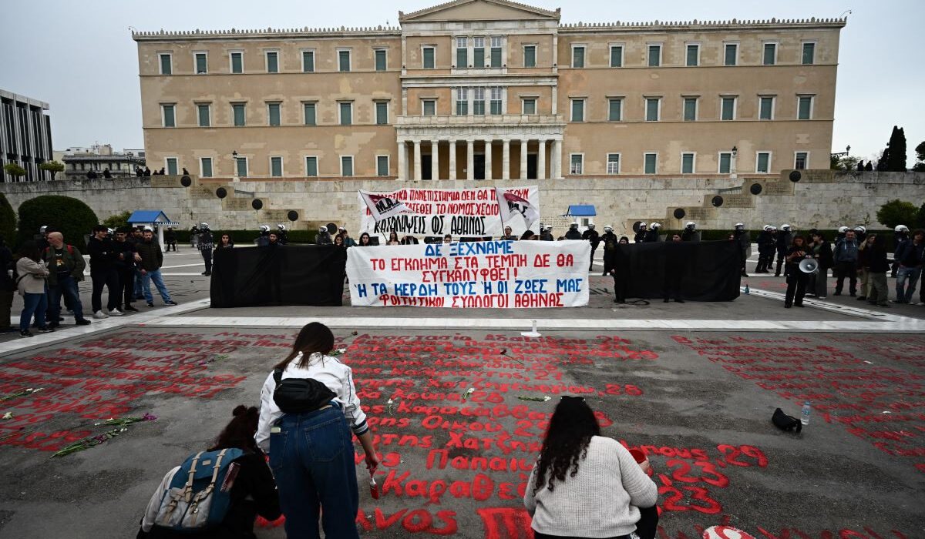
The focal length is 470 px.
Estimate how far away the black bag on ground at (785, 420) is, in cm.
437.9
